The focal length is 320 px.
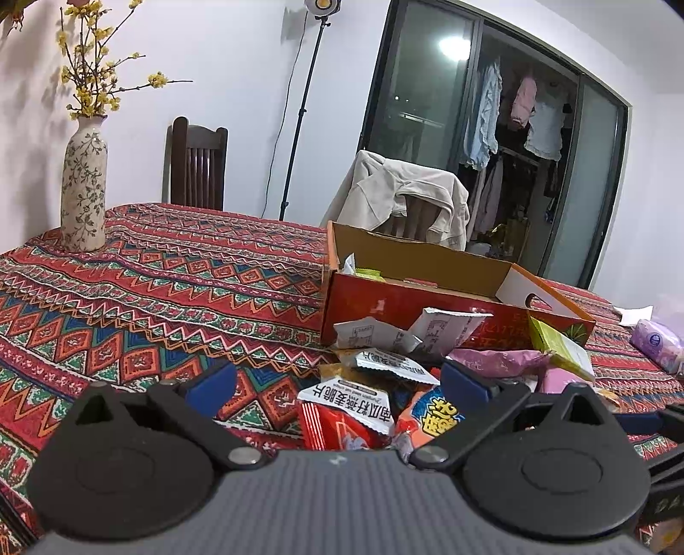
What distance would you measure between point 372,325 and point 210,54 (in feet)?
3.396

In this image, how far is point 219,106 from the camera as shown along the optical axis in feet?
3.197

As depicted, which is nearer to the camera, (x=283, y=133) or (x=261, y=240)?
(x=261, y=240)

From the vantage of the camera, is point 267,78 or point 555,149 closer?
point 267,78

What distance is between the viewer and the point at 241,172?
1.376 meters

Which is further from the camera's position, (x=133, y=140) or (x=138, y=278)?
(x=133, y=140)

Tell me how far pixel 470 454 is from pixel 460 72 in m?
2.422

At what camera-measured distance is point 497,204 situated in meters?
3.281

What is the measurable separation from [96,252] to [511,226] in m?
4.292

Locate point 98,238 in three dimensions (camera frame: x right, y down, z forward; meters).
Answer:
(-0.346, -0.066, 0.363)

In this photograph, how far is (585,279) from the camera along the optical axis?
7.514 feet

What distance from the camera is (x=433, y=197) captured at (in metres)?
1.223

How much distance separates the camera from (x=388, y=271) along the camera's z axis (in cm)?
49.7

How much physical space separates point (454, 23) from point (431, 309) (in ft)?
8.019

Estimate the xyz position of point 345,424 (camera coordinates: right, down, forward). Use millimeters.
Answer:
(3, 75, 160)

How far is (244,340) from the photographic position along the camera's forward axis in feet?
0.877

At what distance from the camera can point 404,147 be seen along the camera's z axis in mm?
2014

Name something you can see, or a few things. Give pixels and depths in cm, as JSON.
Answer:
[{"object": "patterned tablecloth", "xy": [150, 290], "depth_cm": 30.2}]
